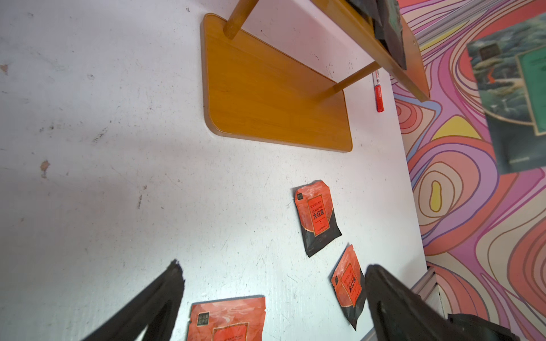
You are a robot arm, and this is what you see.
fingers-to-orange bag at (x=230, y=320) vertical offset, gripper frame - down: 0.110 m
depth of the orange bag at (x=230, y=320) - 0.176 m
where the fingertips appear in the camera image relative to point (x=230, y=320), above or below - above
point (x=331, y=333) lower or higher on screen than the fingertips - lower
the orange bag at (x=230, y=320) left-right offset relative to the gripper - left: 0.040 m
